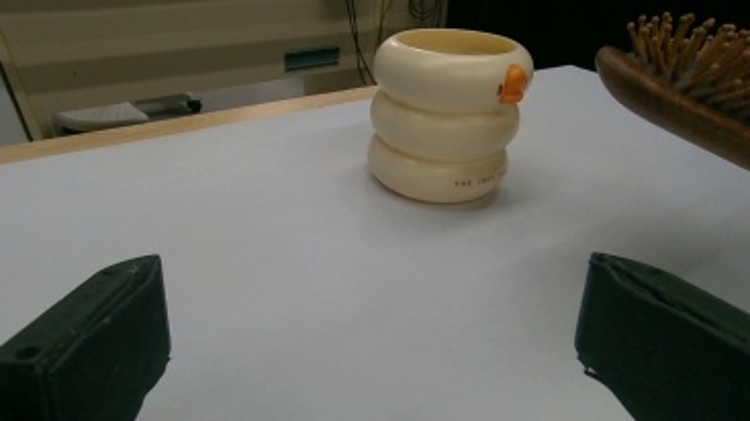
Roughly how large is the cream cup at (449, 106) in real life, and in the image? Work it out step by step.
Physical size ≈ 12.8 cm
Edges: (442, 203), (456, 30)
Apparent size = √((456 − 442)² + (203 − 30)²) = 174 px
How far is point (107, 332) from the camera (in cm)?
6.9
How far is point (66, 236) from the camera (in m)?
0.279
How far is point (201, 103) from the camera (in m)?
2.050
